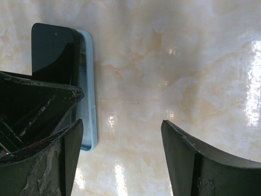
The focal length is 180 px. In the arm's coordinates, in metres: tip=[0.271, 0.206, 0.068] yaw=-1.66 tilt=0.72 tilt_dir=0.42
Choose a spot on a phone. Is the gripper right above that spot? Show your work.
Phone: at (54, 45)
Where the gripper would land: (142, 105)
Gap right in the picture ~ -0.090 m
Gap up in the picture ~ 0.065 m
Picture right, in the arm's axes = (cos(yaw), sin(yaw)) = (cos(-1.66), sin(-1.66)) = (-0.089, -0.996)
Picture up, in the arm's axes = (-sin(yaw), cos(yaw)) = (0.996, -0.089)
Move = gap right * picture right + gap up * picture up = -0.090 * (-0.089, -0.996) + 0.065 * (0.996, -0.089) = (0.073, 0.084) m
New position = tip + move = (0.271, 0.206) + (0.073, 0.084) = (0.344, 0.290) m
Distance to move = sqrt(0.073**2 + 0.084**2) = 0.111 m
Lined up (within 0.02 m)? 0.111 >= 0.02, so no
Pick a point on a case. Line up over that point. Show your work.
Case: at (88, 102)
Where the gripper would land: (142, 105)
Gap right in the picture ~ -0.066 m
Gap up in the picture ~ -0.001 m
Picture right, in the arm's axes = (cos(yaw), sin(yaw)) = (cos(-1.66), sin(-1.66)) = (-0.089, -0.996)
Picture up, in the arm's axes = (-sin(yaw), cos(yaw)) = (0.996, -0.089)
Move = gap right * picture right + gap up * picture up = -0.066 * (-0.089, -0.996) + (-0.001) * (0.996, -0.089) = (0.005, 0.066) m
New position = tip + move = (0.271, 0.206) + (0.005, 0.066) = (0.276, 0.272) m
Distance to move = sqrt(0.005**2 + 0.066**2) = 0.066 m
Lined up before the move (within 0.02 m)? 0.066 >= 0.02, so no
